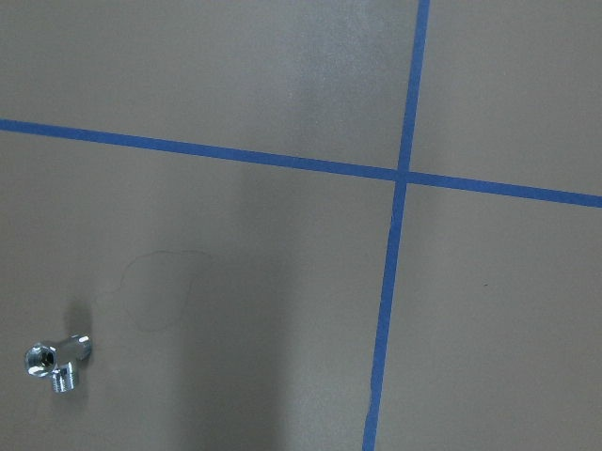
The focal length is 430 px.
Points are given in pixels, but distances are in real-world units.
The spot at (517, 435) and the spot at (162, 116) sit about 41 centimeters from each other.
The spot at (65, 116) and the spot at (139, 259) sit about 15 centimeters from each other.
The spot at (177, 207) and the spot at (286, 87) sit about 15 centimeters from each other.
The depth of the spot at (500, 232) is 38 centimeters.
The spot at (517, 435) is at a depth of 36 centimeters.
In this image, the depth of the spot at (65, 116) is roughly 39 centimeters.
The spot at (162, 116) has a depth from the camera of 39 centimeters.
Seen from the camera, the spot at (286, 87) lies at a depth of 39 centimeters.
